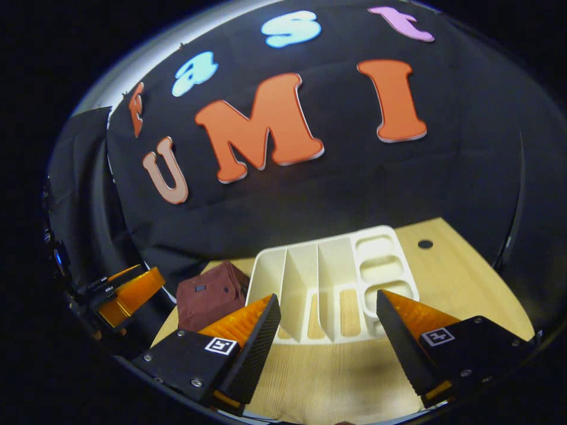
Input: Which sits closer to the camera, pixel [194, 199] or pixel [390, 95], in this frame?
Output: pixel [390, 95]
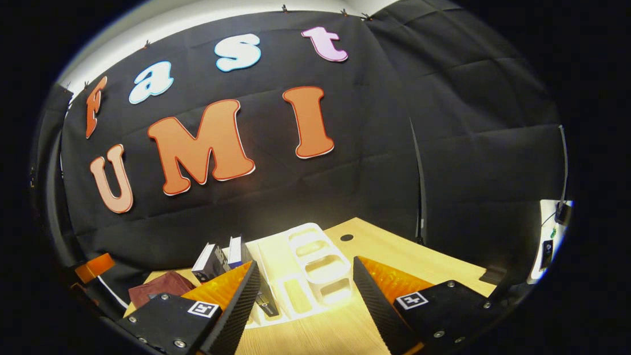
Input: Which sits closer to the camera, pixel [222, 72] or pixel [344, 104], in this frame?
Output: pixel [222, 72]
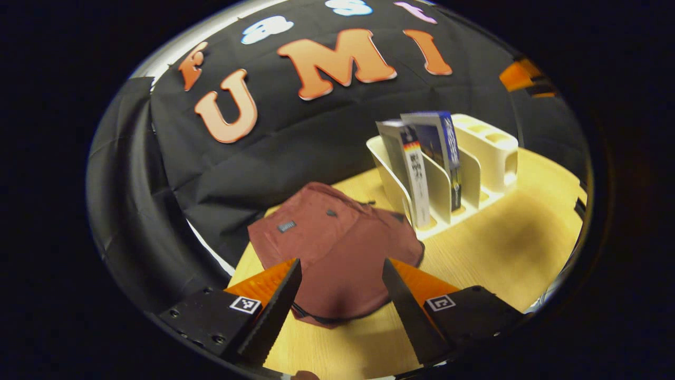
Input: Which sits closer to the camera, pixel [258, 117] or pixel [278, 282], in this frame?
Output: pixel [278, 282]
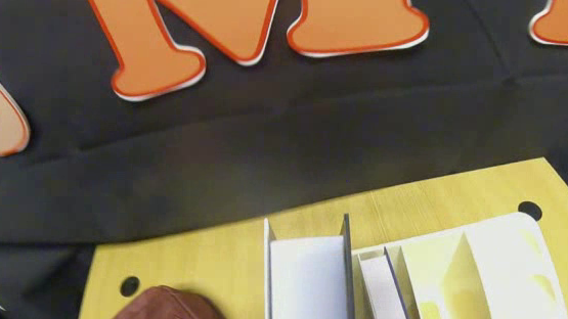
Input: Which sits closer to the camera, pixel [324, 86] or pixel [100, 49], in this frame?
Output: pixel [100, 49]
